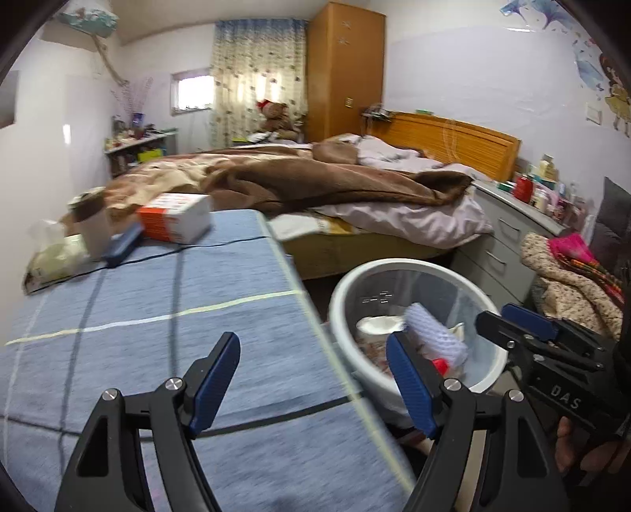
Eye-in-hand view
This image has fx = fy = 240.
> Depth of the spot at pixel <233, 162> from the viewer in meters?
0.988
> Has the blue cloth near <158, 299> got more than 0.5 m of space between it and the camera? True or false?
False
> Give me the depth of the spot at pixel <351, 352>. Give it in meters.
0.228
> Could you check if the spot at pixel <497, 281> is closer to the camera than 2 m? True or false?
True
